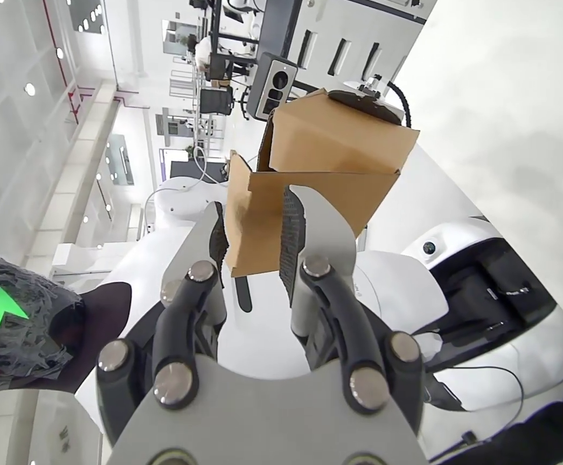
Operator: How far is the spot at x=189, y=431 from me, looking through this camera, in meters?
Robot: 0.054 meters.
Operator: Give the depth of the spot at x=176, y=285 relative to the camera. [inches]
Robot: Looks like 3.4 inches.
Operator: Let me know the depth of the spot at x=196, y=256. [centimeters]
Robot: It's 9.4 centimeters away.
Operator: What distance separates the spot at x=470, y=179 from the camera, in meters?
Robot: The camera is 0.510 meters from the spot at x=470, y=179.
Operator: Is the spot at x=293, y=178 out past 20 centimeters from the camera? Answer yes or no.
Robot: no
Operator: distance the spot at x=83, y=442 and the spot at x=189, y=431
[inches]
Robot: It's about 251.9 inches.
